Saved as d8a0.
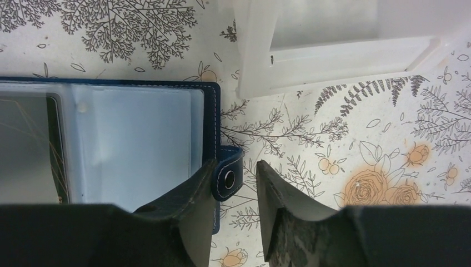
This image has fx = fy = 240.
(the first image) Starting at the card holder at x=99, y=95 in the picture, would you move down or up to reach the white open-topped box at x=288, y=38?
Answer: Up.
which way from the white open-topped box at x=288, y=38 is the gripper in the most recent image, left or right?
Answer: Left.
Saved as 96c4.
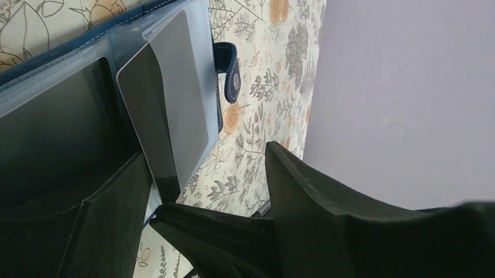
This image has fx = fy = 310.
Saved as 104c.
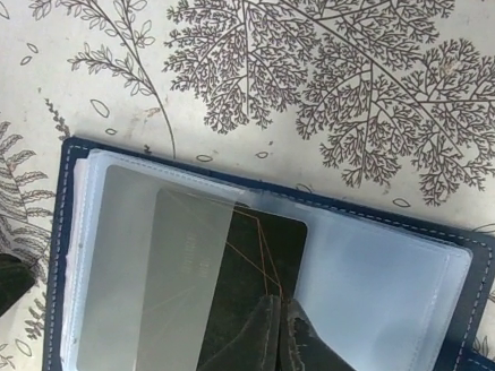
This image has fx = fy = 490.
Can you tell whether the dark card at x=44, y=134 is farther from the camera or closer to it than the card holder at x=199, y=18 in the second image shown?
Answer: Closer.
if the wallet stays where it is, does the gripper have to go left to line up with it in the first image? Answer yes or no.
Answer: Yes.
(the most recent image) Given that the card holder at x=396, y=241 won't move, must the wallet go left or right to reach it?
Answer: Right.
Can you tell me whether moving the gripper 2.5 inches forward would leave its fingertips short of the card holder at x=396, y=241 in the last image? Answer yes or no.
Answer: No.
